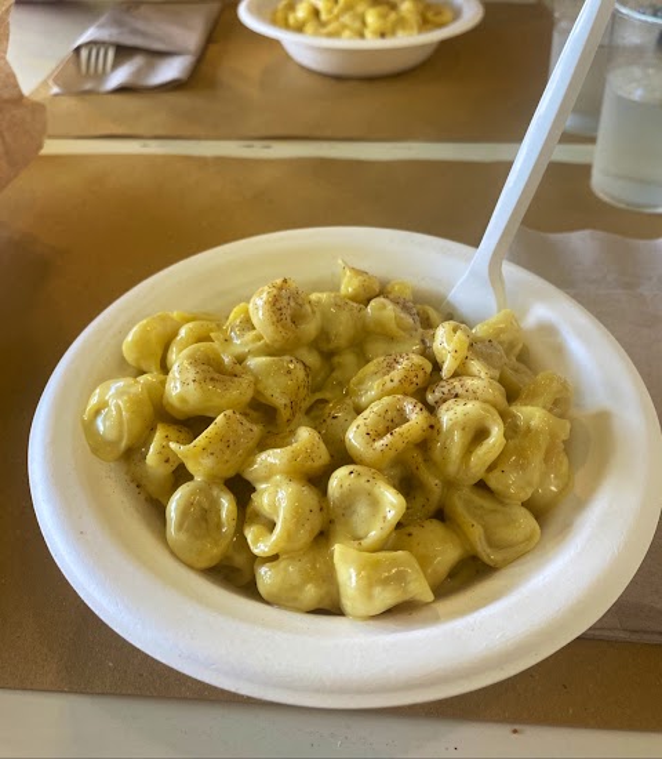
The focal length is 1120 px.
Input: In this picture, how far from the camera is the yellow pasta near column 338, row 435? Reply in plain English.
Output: It's roughly 13 inches from the lens.
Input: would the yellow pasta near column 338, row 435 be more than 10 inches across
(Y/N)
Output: N
